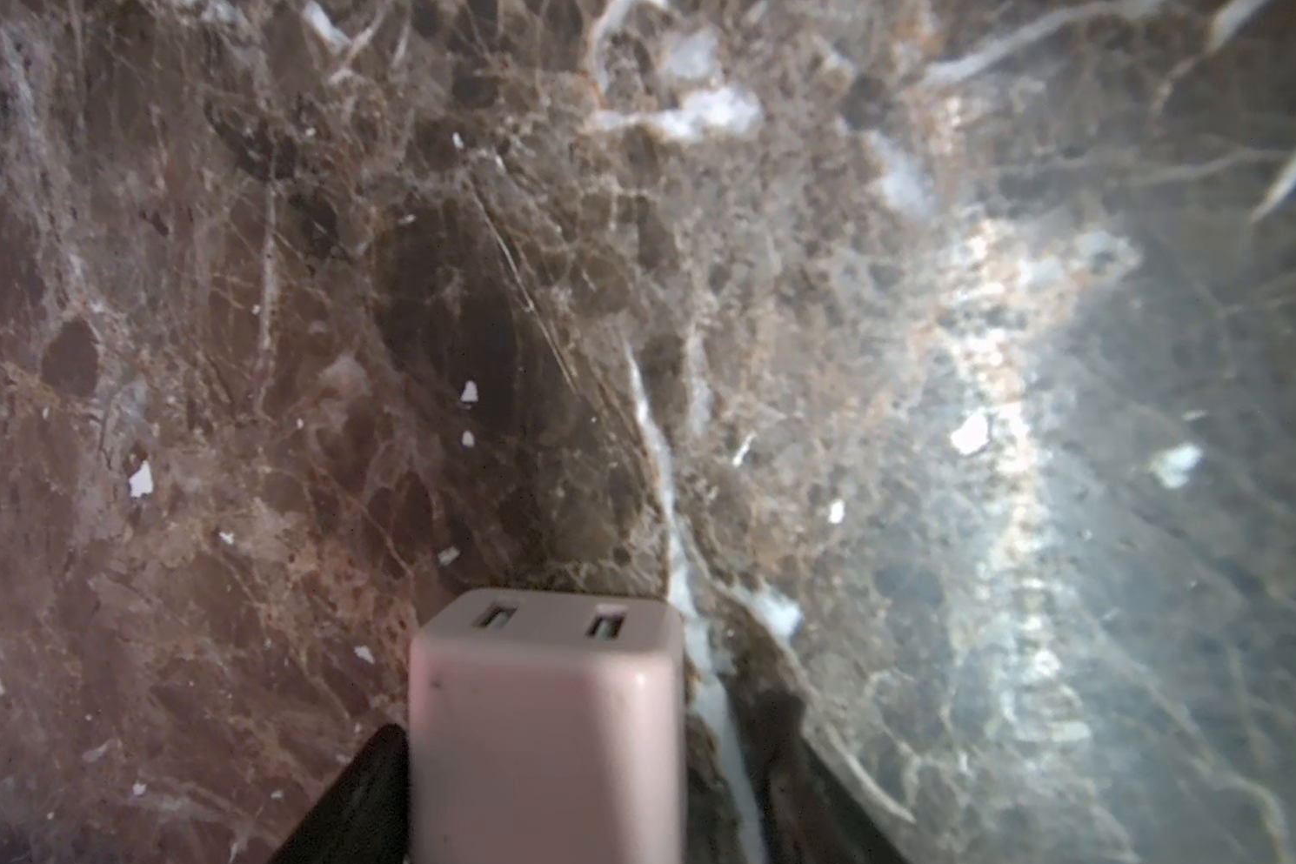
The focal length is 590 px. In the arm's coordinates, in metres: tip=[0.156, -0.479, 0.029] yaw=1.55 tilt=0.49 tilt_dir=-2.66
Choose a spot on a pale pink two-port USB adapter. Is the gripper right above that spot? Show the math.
Pale pink two-port USB adapter: at (546, 727)
Going straight down, the gripper lands at: (582, 753)
Gap right in the image ≈ -0.001 m
Gap up in the image ≈ 0.011 m
Image right, in the arm's axes = (cos(yaw), sin(yaw)) = (cos(1.55), sin(1.55)) = (0.021, 1.000)
Image up, in the arm's axes = (-sin(yaw), cos(yaw)) = (-1.000, 0.021)
Move = gap right × image right + gap up × image up = -0.001 × (0.021, 1.000) + 0.011 × (-1.000, 0.021) = (-0.011, -0.001) m
Target = tip + move = (0.156, -0.479) + (-0.011, -0.001) = (0.145, -0.480) m
Length of the move = √((-0.011)² + (-0.001)²) = 0.011 m
Lined up (within 0.02 m)? 0.011 < 0.02, so yes
